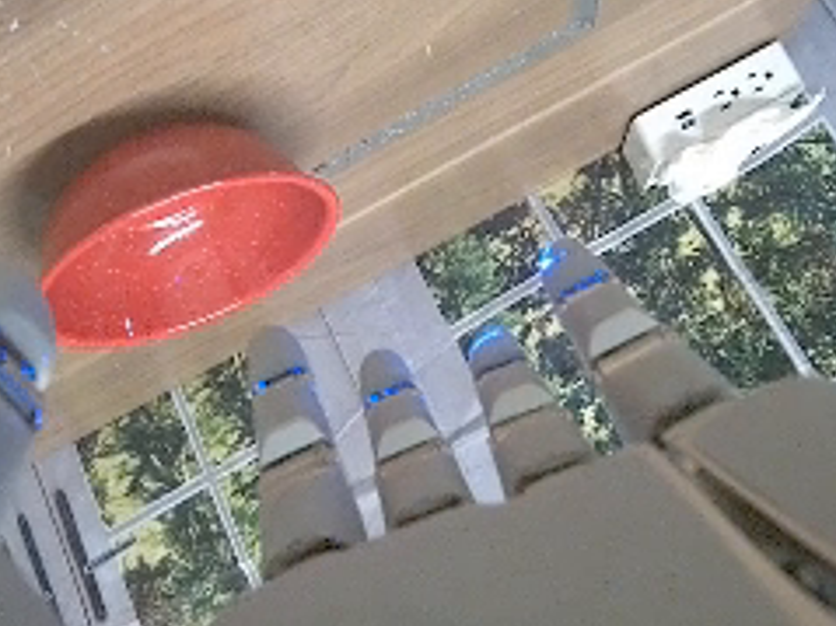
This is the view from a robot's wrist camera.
Prompt: What's the spatial distance between the red bowl @ <183, 243> and the white power socket @ <694, 134>?
Response: about 434 millimeters

Prompt: Planning a pinch grasp: is the white power socket narrower than the 40 millimeters finger gap? Yes or no?
Response: no

Prompt: what is distance of the white power socket to the camera
Response: about 656 millimeters

